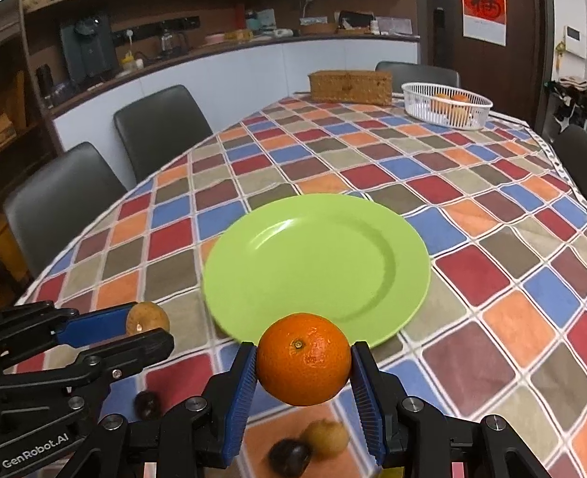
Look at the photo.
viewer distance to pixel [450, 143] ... 53.0 centimetres
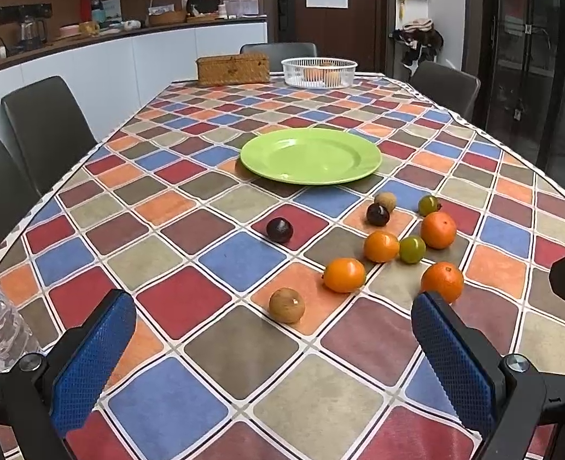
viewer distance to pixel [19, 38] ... 110.7 centimetres
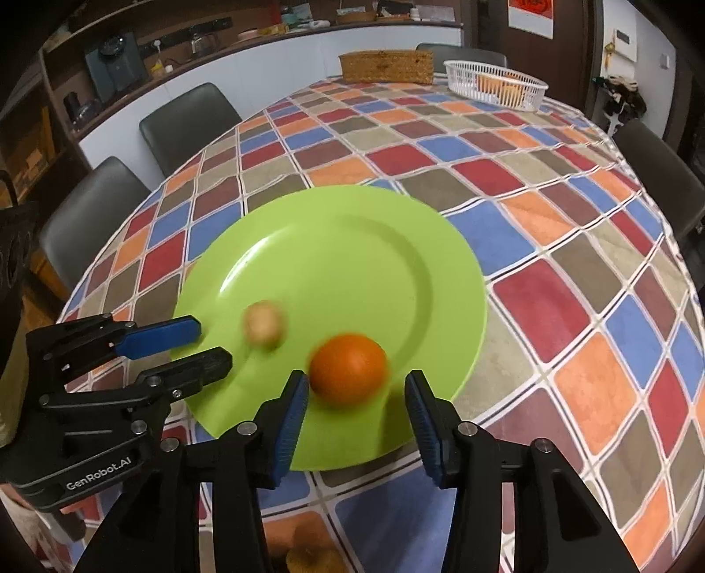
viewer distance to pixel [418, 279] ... 17.9 centimetres
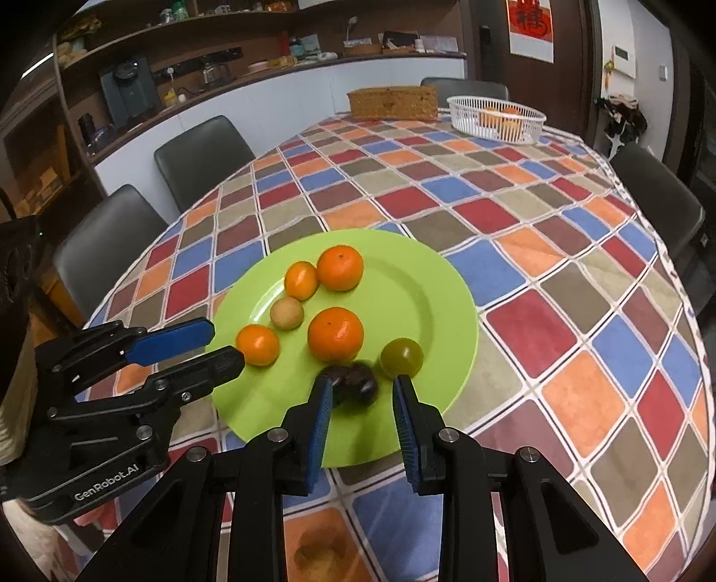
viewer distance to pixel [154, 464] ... 6.5 centimetres
